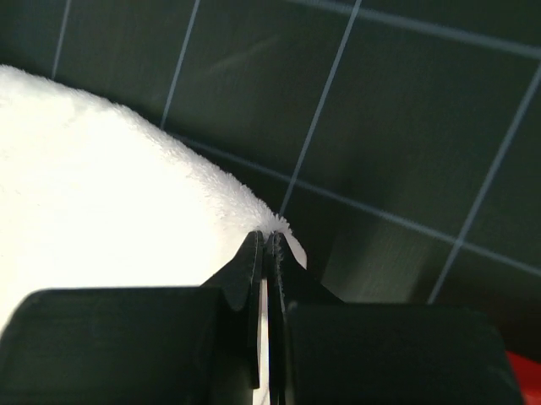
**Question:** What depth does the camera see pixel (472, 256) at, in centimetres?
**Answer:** 18.8 centimetres

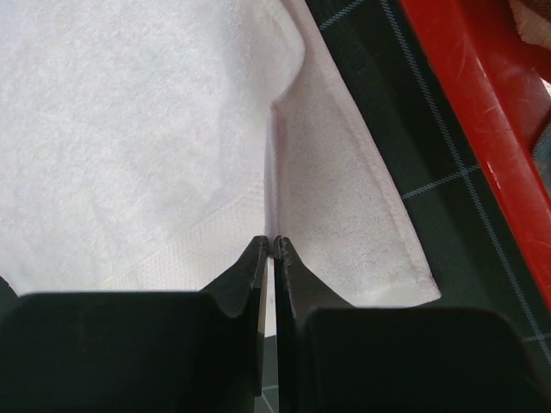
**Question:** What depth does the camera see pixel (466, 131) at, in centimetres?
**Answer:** 11.3 centimetres

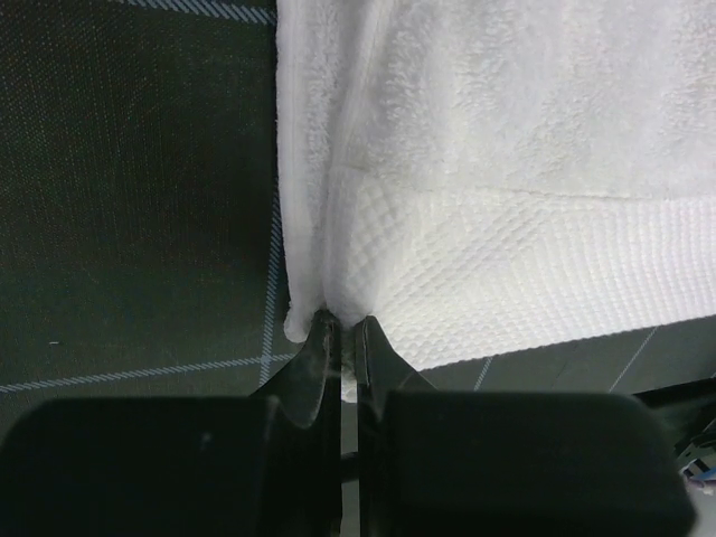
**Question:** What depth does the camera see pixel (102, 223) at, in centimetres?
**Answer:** 11.2 centimetres

